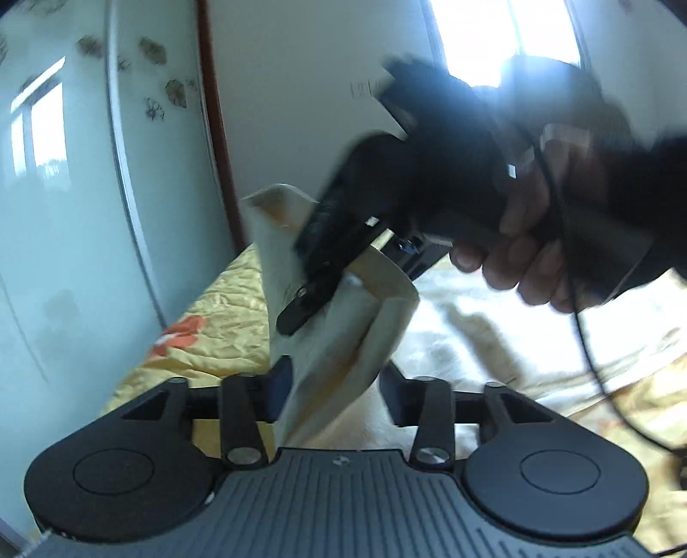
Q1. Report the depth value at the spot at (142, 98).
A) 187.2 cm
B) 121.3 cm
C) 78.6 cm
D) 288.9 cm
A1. C

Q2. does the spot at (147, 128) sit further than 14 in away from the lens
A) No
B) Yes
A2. B

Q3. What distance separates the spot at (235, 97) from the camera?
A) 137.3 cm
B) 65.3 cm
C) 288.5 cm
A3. A

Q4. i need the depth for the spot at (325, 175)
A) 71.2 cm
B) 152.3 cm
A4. B

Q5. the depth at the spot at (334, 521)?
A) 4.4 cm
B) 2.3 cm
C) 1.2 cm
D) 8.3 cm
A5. A

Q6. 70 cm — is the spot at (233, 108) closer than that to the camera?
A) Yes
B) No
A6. B

